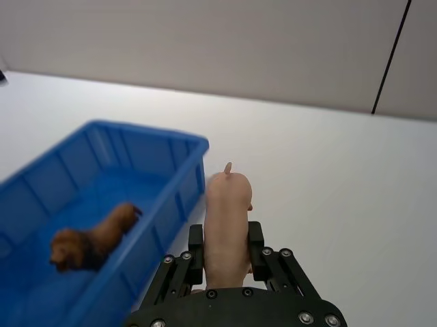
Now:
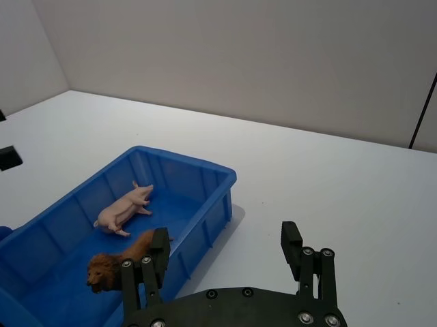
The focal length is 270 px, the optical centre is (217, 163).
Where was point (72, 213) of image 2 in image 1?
[21, 197]
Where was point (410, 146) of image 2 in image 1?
[373, 112]
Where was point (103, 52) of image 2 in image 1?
[46, 24]
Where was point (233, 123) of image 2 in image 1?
[198, 98]
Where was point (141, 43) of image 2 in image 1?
[91, 13]
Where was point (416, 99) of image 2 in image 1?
[378, 63]
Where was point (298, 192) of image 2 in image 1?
[271, 160]
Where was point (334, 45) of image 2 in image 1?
[299, 9]
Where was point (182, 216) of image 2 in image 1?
[151, 193]
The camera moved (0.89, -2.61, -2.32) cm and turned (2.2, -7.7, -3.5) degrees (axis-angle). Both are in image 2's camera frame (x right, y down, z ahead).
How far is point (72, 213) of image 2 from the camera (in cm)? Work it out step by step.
Match in image 1: (21, 197)
Lens distortion: small
With the camera's turn undone = (21, 197) rotated by (-2.2, 7.7, 3.5) degrees = (69, 194)
Parallax in y = 194 - 213 = -19 px
Pixels from centre = 194 - 163 = 31 px
Depth = (focal length * move down - pixels from centre * move ahead) / parallax = (270 * (-2.61) - 31 * (-2.32)) / (-19) = (-704.7 - (-71.92)) / (-19) = -632.78 / (-19) = 33.3 cm
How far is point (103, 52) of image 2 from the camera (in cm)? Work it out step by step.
Match in image 1: (46, 24)
Lens distortion: small
With the camera's turn undone = (46, 24) rotated by (-2.2, 7.7, 3.5) degrees = (103, 38)
Parallax in y = 38 - 52 = -14 px
Pixels from centre = 38 - 163 = -125 px
Depth = (focal length * move down - pixels from centre * move ahead) / parallax = (270 * (-2.61) - (-125) * (-2.32)) / (-14) = (-704.7 - 290) / (-14) = -994.7 / (-14) = 71.0 cm
